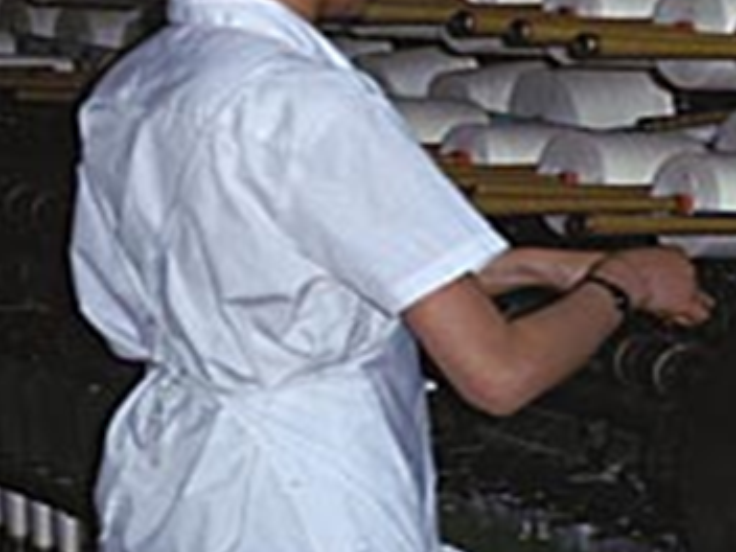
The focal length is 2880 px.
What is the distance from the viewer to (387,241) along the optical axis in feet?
7.83

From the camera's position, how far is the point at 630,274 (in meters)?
2.52

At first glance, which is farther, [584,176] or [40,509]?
[40,509]

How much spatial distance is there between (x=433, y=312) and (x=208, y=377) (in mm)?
248

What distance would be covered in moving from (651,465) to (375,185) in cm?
75

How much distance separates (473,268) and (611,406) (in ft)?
2.03

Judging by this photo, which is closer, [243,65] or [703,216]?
[243,65]

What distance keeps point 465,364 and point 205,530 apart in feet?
0.98

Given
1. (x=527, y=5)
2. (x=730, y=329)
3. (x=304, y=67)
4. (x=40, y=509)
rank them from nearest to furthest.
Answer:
1. (x=304, y=67)
2. (x=730, y=329)
3. (x=527, y=5)
4. (x=40, y=509)

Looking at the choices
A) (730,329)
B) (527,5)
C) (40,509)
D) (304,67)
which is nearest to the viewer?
(304,67)

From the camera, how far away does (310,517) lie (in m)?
2.51

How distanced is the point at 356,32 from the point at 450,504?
808 millimetres

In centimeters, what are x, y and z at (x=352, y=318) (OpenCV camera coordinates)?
(-1, 4, 249)

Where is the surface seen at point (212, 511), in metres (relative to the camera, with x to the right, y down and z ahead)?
(-0.14, 0.21, 2.53)

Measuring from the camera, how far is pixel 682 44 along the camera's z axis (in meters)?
3.09

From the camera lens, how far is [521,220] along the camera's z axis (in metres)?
3.56

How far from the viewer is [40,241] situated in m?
4.01

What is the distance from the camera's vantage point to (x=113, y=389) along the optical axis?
148 inches

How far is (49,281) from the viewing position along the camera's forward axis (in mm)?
4074

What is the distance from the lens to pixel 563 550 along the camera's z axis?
3010 mm

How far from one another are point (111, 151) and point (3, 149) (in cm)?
185

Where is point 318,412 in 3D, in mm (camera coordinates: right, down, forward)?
(-43, 120, 2520)

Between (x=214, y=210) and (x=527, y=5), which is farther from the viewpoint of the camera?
(x=527, y=5)
